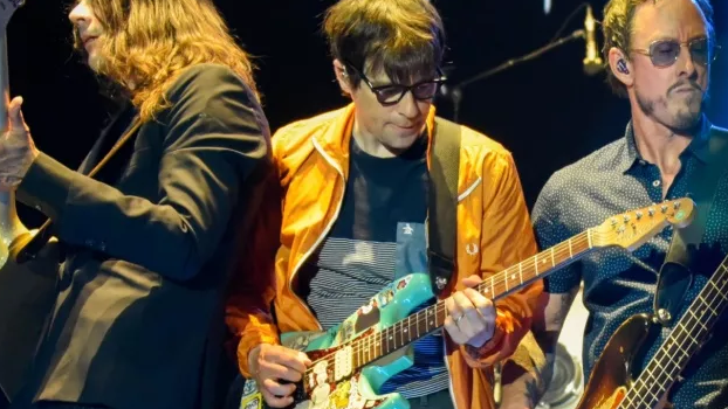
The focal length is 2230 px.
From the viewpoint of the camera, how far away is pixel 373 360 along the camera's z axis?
561 cm

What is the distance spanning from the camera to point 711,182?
6401mm

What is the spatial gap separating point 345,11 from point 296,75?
22.3ft

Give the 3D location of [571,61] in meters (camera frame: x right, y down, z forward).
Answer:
(1.24, -0.86, 13.35)

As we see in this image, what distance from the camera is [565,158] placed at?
13178mm

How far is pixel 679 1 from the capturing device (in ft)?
21.4

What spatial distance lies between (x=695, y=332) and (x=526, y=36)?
755 centimetres

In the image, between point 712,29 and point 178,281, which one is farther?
point 712,29

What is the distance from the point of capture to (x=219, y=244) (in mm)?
5566

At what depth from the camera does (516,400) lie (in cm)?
645

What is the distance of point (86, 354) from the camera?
16.4ft

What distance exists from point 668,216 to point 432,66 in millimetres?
868

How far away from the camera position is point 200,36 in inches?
236

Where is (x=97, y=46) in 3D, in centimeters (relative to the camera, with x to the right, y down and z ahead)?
(-72, -43, 606)

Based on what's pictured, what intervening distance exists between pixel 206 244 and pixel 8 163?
503 millimetres

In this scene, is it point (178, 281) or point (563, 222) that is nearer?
point (178, 281)

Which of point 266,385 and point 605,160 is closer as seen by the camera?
point 266,385

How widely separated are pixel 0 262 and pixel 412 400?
111 centimetres

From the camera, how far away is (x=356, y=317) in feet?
19.2

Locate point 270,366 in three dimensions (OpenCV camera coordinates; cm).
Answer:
(-24, 42, 581)

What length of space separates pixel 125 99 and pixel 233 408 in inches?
38.8
